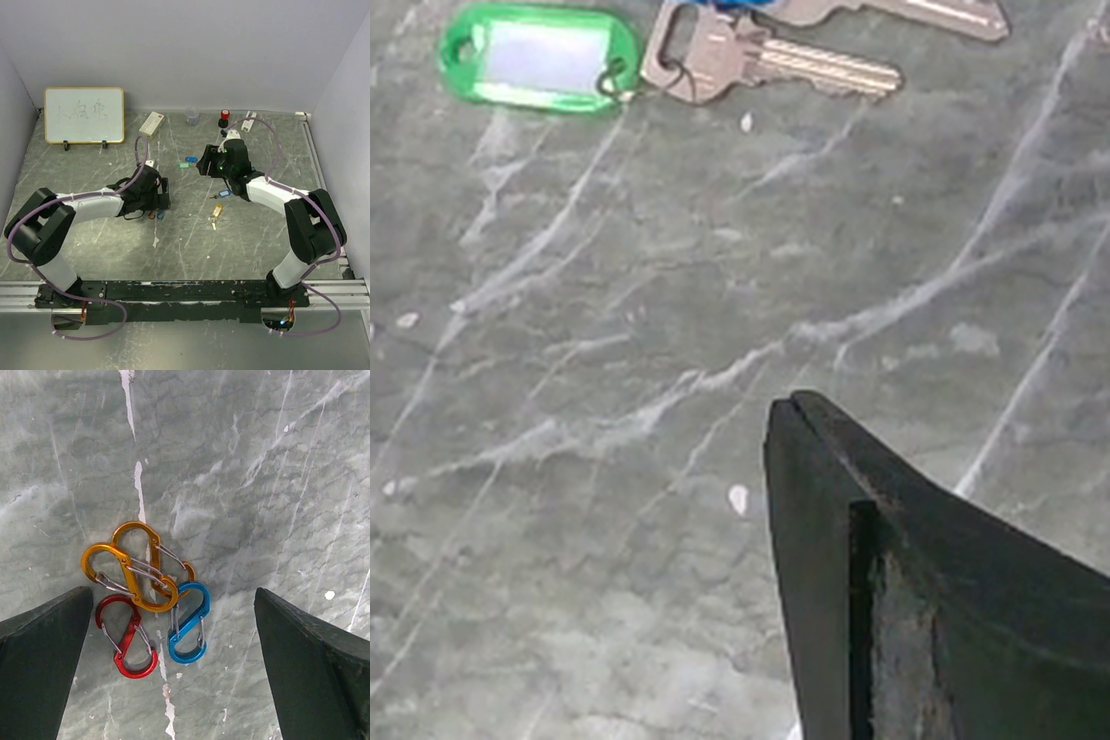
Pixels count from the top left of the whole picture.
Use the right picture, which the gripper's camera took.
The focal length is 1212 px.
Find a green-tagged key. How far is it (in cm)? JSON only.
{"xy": [543, 54], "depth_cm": 26.2}
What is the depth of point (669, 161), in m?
0.251
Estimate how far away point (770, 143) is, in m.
0.243
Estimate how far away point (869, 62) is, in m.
0.236
